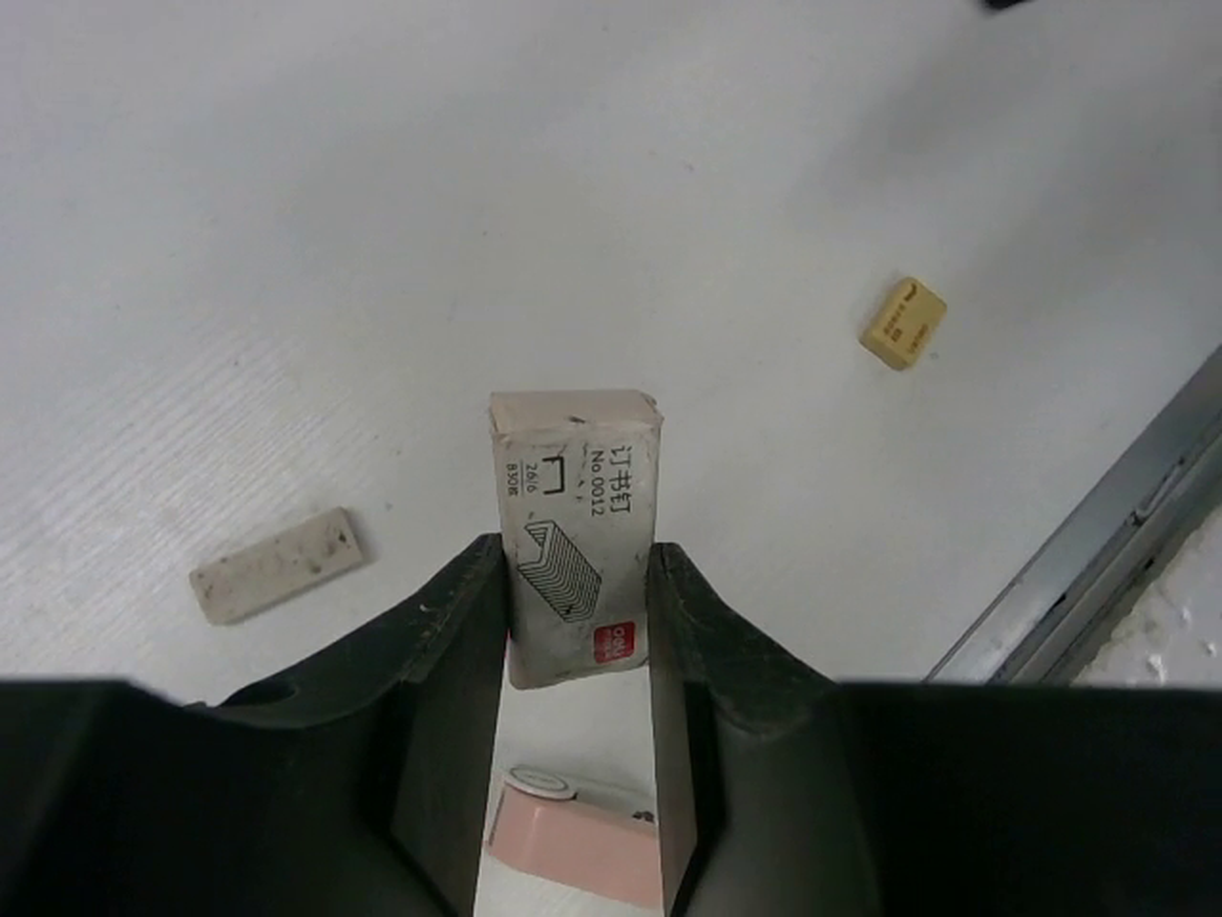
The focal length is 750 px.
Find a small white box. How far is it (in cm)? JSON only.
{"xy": [575, 453], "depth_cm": 12.6}
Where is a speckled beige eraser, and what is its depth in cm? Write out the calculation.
Position in the image: (249, 581)
Edge pixels: (198, 602), (354, 535)
Span in pixels = sqrt((354 - 198)^2 + (602 - 535)^2) = 170 px
Physical span ≈ 5.4 cm
Depth = focal length * physical span / span in pixels = 750 * 5.4 / 170 = 23.8 cm
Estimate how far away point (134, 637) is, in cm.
24.8
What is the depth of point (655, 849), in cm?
23.5
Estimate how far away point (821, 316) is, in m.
0.310
